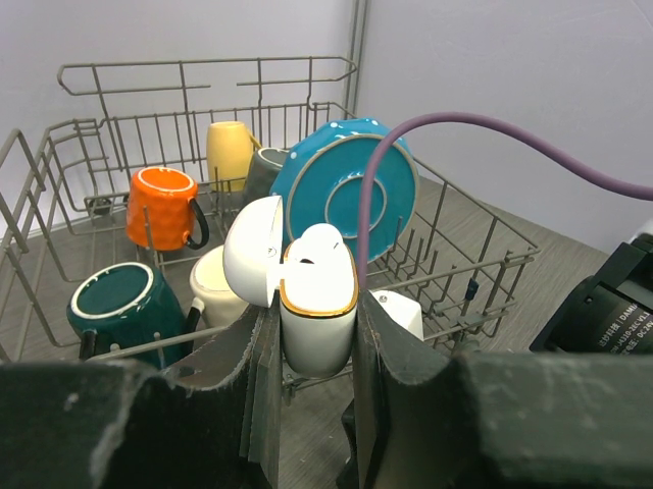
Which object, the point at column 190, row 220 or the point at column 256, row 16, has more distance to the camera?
The point at column 256, row 16 is farther.

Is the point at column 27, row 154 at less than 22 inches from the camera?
Yes.

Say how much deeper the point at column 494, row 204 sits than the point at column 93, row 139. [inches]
The gap is 8.9 inches.

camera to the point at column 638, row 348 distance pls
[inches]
About 7.3 inches from the camera.

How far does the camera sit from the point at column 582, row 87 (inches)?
I'd say 26.2 inches.

